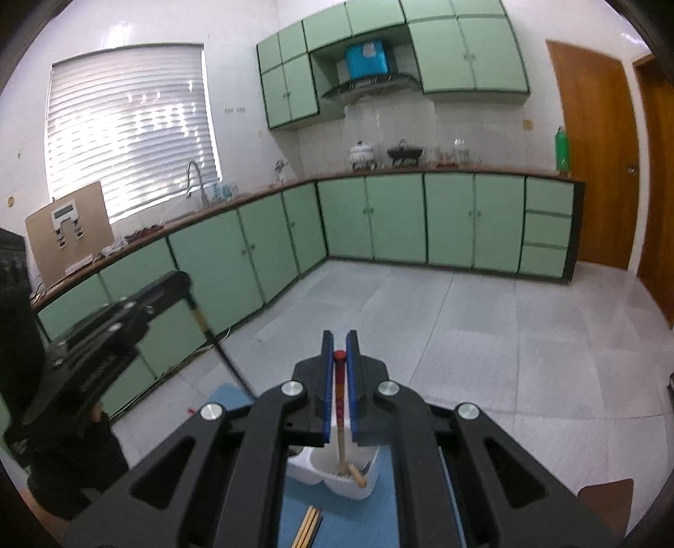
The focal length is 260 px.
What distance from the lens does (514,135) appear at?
1559 mm

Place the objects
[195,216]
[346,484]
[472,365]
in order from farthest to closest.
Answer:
[195,216] > [472,365] > [346,484]

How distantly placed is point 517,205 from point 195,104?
2.602 meters

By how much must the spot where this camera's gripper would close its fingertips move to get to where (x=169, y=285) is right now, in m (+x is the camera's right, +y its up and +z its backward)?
(-0.117, 0.030, -0.021)

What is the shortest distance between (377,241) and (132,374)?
79.78 inches

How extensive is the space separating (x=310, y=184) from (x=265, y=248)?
747mm

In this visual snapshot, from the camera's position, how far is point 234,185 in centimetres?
202.8

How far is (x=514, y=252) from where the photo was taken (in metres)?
1.550

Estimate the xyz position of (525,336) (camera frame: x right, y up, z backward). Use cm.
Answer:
(101.9, -33.0, -111.7)

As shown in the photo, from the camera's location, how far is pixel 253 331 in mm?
1609

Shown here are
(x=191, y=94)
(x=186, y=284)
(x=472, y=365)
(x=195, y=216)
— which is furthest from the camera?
(x=191, y=94)

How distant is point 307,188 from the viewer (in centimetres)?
212.0

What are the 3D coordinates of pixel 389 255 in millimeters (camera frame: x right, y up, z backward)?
(420, 171, -2139)

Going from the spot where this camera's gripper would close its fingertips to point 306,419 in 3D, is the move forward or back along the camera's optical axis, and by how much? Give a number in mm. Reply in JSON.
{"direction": "back", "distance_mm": 62}

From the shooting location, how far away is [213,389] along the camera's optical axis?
3.792ft

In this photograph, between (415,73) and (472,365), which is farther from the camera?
(415,73)

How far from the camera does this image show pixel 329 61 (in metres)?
1.893

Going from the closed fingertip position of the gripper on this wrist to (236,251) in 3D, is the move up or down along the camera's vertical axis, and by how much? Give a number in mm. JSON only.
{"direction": "up", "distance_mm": 196}

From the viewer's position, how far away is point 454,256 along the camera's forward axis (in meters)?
1.833

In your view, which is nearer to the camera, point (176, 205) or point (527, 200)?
point (527, 200)

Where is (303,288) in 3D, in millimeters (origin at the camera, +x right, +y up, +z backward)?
(-279, -102, -2046)

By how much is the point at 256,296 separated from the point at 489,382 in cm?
151.6

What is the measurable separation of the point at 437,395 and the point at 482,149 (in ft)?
6.410

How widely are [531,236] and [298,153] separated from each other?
2.461 metres

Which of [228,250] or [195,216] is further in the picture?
[228,250]

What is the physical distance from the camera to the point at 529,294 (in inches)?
56.31

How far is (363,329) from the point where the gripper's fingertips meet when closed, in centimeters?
137.5
